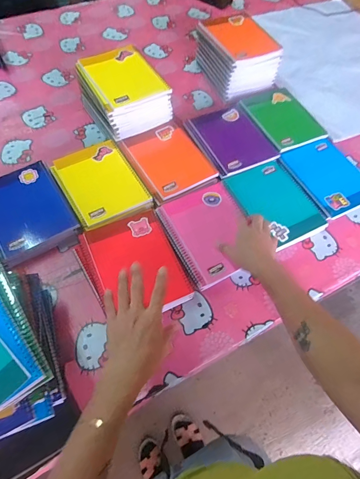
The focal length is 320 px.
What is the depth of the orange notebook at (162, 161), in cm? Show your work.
Edge pixels: (149, 131), (189, 190)
Physical size ≈ 16.5 cm
Size in pixels = √((189 − 149)² + (190 − 131)²) = 71 px
Distance = focal length × physical size / size in pixels = 320 × 16.5 / 71 = 74.4 cm
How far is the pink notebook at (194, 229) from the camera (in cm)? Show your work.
Edge pixels: (188, 192), (230, 275)
Physical size ≈ 18.8 cm
Size in pixels = √((230 − 188)² + (275 − 192)²) = 93 px
Distance = focal length × physical size / size in pixels = 320 × 18.8 / 93 = 64.7 cm
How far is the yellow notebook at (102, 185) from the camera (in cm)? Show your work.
Edge pixels: (80, 150), (120, 218)
Physical size ≈ 17.0 cm
Size in pixels = √((120 − 80)² + (218 − 150)²) = 79 px
Distance = focal length × physical size / size in pixels = 320 × 17.0 / 79 = 68.9 cm
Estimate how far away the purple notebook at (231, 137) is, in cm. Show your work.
Edge pixels: (183, 124), (278, 156)
Physical size ≈ 24.7 cm
Size in pixels = √((278 − 183)² + (156 − 124)²) = 100 px
Distance = focal length × physical size / size in pixels = 320 × 24.7 / 100 = 79.0 cm
